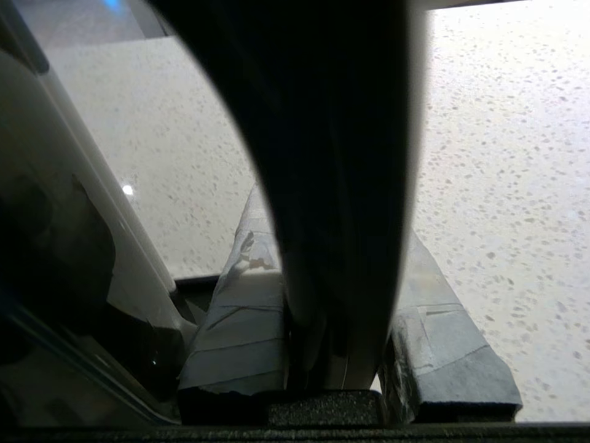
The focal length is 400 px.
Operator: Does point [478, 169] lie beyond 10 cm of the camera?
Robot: Yes
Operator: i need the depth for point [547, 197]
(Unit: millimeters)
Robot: Roughly 238 mm
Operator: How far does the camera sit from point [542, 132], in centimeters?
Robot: Roughly 26.1 cm
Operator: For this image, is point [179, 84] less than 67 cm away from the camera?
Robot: Yes
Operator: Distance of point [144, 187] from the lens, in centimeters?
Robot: Roughly 27.1 cm
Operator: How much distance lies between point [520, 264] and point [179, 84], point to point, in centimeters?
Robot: Roughly 27.7 cm
